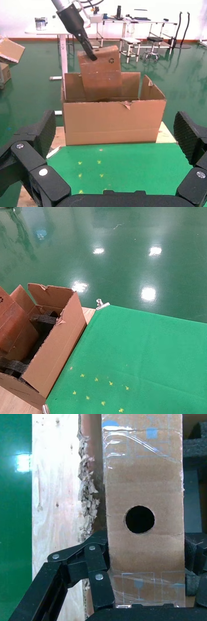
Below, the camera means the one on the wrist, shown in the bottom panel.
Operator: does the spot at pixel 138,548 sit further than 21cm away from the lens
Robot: nope
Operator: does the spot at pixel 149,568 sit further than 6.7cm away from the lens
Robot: yep
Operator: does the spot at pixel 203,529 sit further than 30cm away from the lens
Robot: yep
